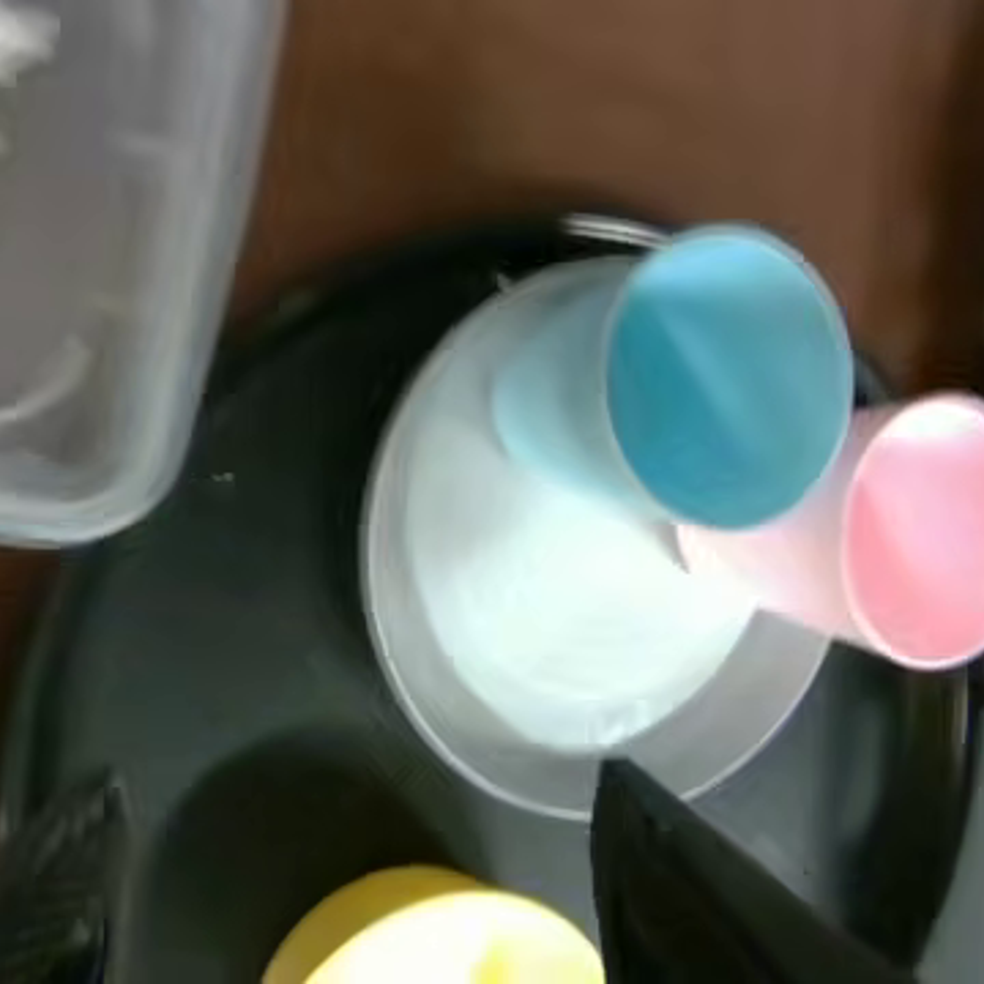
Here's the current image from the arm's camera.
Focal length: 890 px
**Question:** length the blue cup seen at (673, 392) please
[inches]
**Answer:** 4.0 inches

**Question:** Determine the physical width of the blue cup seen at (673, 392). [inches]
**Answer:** 2.7 inches

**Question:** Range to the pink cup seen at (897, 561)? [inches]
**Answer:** 10.0 inches

